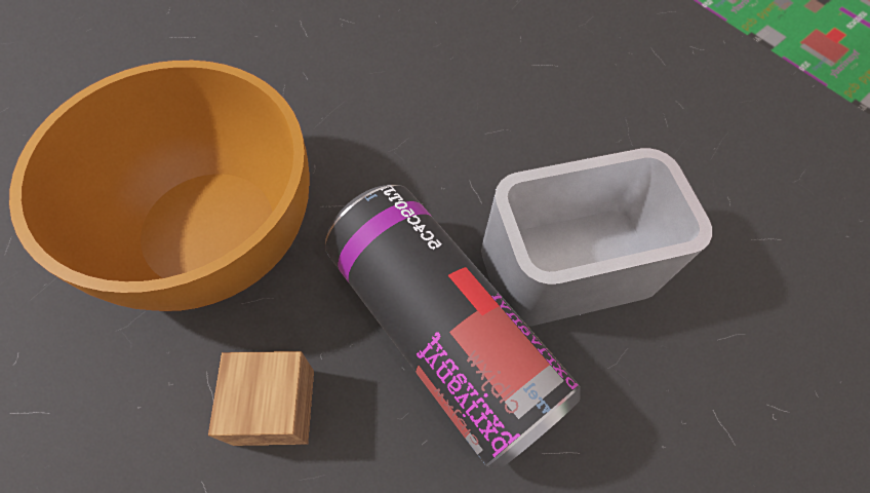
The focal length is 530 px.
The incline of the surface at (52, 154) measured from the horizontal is 87°.
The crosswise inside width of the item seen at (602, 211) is 48 mm.
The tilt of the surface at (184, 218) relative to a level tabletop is 0°.
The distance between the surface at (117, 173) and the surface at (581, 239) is 257 mm.
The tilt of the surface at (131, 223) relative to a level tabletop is 46°.
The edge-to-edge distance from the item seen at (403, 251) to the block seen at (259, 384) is 36 mm.
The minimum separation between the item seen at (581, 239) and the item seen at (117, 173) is 90 mm.
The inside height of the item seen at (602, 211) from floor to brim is 51 mm.
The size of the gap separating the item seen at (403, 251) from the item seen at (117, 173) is 14 mm.
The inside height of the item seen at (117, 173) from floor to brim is 60 mm.
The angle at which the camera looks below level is 63°.
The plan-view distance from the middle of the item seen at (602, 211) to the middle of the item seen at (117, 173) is 204 mm.
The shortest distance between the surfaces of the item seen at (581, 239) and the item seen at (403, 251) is 6 mm.
